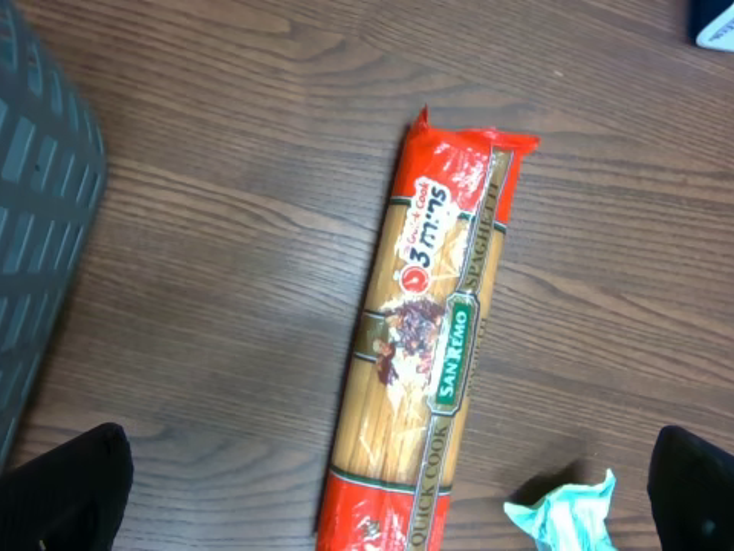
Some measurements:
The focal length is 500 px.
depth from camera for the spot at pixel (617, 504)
approximately 37 cm
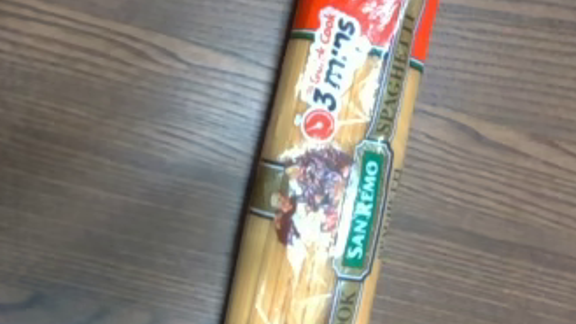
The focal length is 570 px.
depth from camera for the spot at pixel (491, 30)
approximately 37 cm
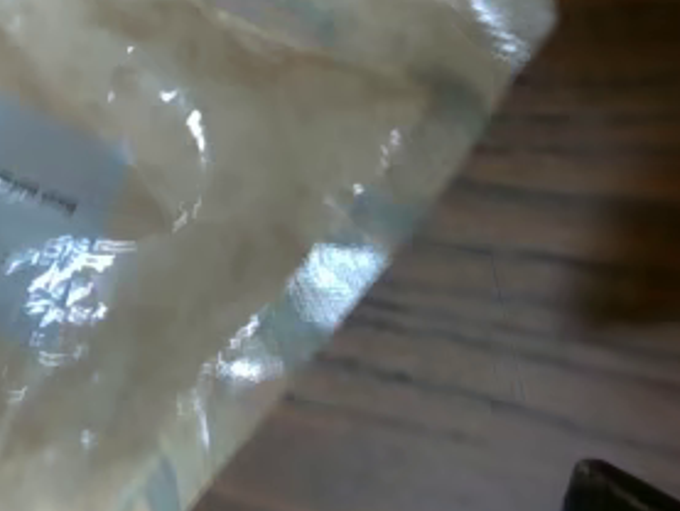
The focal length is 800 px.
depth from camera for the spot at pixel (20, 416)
approximately 14 cm
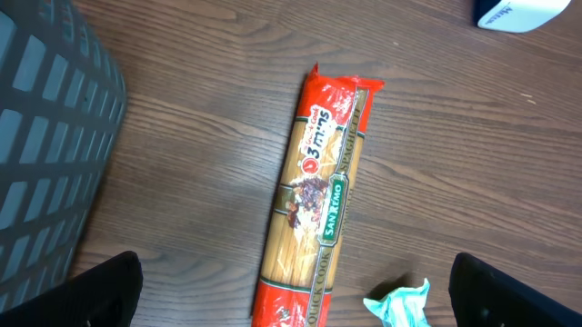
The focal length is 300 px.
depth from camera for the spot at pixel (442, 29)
approximately 39 cm
